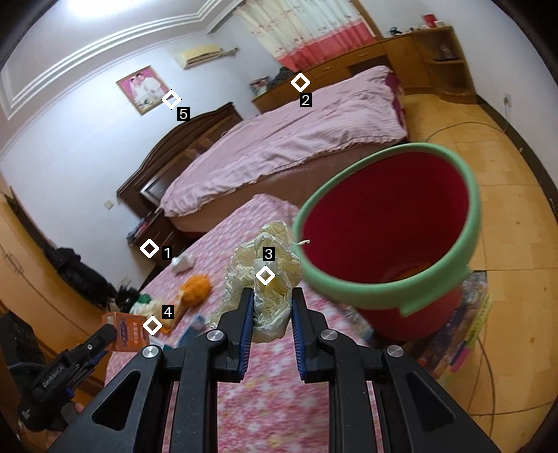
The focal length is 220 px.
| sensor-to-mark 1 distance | 1.72 m |
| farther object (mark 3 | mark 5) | mark 5 |
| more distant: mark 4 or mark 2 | mark 2 |
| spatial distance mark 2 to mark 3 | 3.31 m |
